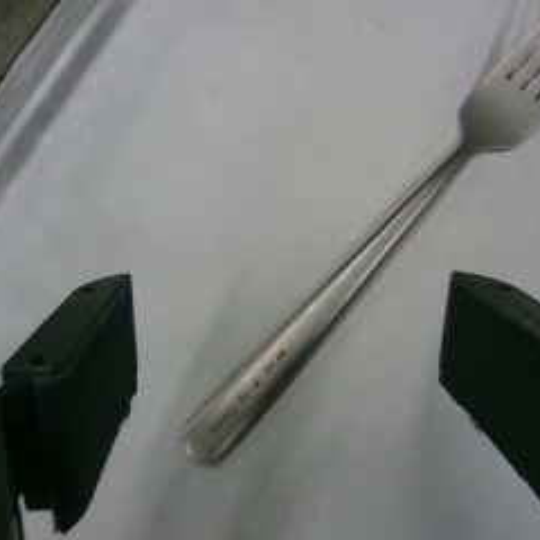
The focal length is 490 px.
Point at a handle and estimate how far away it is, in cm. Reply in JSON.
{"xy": [235, 410], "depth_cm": 13.6}
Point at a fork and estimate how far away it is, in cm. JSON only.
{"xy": [525, 84], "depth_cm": 16.8}
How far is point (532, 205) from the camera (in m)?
0.157
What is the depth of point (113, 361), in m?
0.086
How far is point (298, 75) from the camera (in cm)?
16.9
